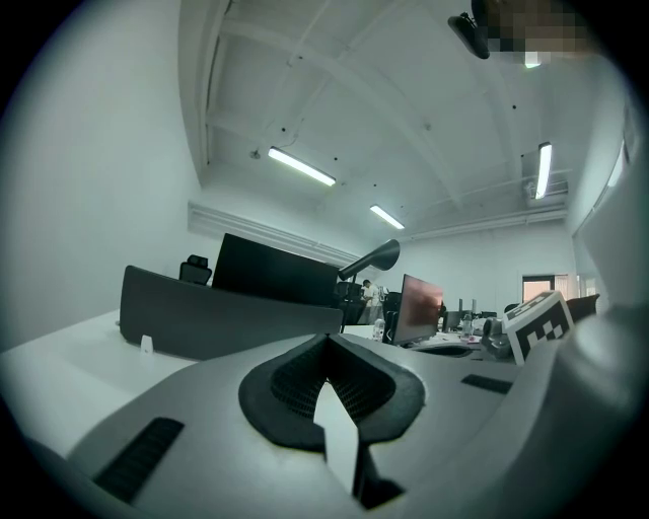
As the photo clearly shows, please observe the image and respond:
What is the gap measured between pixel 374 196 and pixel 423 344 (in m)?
3.340

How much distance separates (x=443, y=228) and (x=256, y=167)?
485.6 cm

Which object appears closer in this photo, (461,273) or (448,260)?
(461,273)

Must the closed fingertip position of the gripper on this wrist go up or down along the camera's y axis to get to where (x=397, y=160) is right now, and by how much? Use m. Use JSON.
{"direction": "up", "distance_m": 1.866}

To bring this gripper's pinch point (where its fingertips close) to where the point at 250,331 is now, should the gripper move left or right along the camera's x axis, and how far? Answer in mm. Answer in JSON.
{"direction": "left", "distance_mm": 255}

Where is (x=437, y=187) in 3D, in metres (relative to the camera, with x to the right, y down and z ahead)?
(2.436, -1.542, 2.714)

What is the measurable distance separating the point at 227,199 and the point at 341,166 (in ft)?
8.140

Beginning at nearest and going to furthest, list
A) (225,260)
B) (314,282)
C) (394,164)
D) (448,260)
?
1. (225,260)
2. (314,282)
3. (394,164)
4. (448,260)

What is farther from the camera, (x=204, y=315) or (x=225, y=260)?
(x=225, y=260)

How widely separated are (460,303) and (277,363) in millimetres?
3285

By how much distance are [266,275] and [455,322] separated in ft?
7.333

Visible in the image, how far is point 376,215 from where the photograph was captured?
4.161 meters

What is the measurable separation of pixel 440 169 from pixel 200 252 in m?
5.070

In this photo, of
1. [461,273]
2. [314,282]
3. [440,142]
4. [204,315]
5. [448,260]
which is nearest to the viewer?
[204,315]

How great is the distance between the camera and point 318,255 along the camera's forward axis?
3773mm

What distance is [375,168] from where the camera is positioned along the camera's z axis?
8.919ft

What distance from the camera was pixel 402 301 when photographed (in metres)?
0.691

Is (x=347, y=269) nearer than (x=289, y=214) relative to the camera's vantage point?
Yes

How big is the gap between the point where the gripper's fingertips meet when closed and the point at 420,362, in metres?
0.063

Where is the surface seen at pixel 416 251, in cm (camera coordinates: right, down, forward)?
(259.2, -16.9, 399.2)

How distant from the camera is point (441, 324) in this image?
1.570 m

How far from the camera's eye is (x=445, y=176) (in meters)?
2.348

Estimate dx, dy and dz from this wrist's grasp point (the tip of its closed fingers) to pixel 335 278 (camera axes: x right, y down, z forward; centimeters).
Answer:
(4.8, 6.3, 75.0)

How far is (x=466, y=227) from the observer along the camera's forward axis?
2905mm

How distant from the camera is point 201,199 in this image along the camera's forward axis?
100.87 inches

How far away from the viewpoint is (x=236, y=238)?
579mm

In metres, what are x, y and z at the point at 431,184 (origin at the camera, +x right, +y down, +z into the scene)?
(2.276, -1.566, 2.717)
